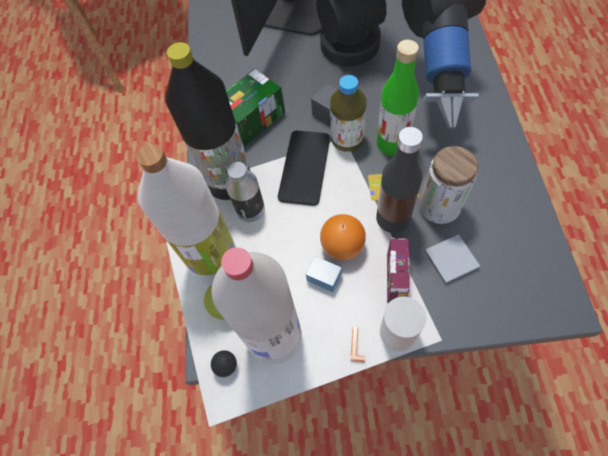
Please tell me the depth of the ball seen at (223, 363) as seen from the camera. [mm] 698mm
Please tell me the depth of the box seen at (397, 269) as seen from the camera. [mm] 715mm
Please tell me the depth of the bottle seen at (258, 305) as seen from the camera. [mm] 509mm
